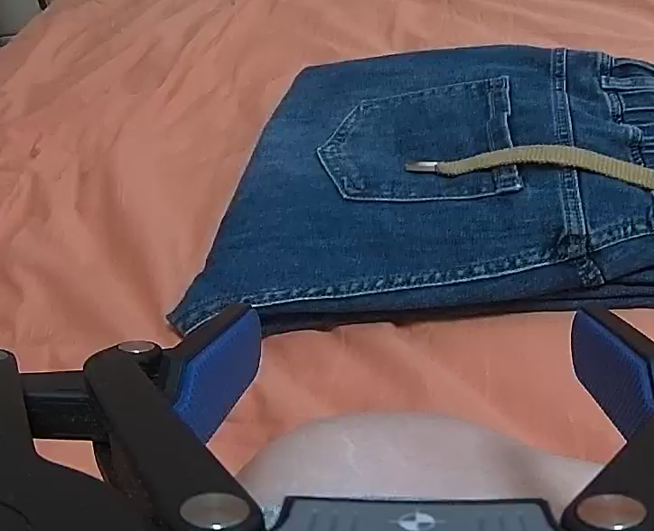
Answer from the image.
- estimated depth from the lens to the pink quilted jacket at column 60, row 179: No pink quilted jacket in this image.
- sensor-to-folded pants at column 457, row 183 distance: 42.8 centimeters.
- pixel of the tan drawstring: column 578, row 158
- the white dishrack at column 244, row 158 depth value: No white dishrack in view.
